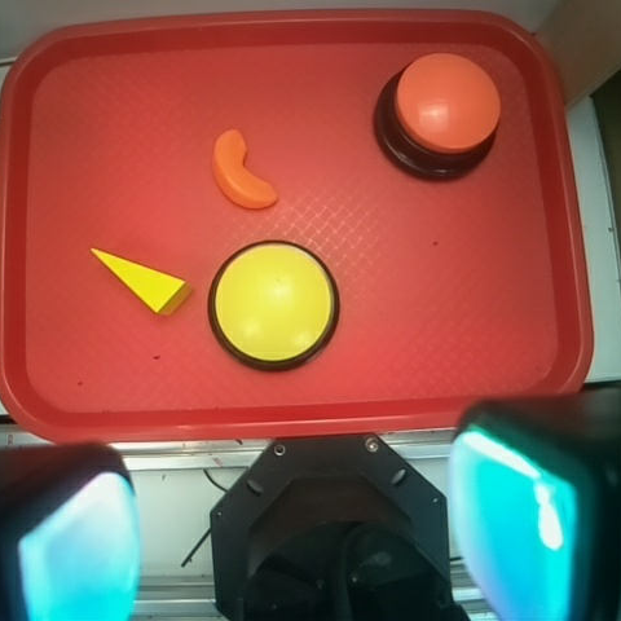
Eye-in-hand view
Would the horizontal pixel coordinate of the centre be smaller than that of the red tray @ (444, 337)?
A) no
B) yes
B
In a horizontally flipped, selfie-style version of this photo, is the orange-domed button @ (441, 111) on the right or left?
A) right
B) left
B
When the orange-domed button @ (441, 111) and the yellow button @ (274, 305) are slid together sideways, which edge of the yellow button @ (274, 305) makes contact, right or left?
A) right
B) left
A
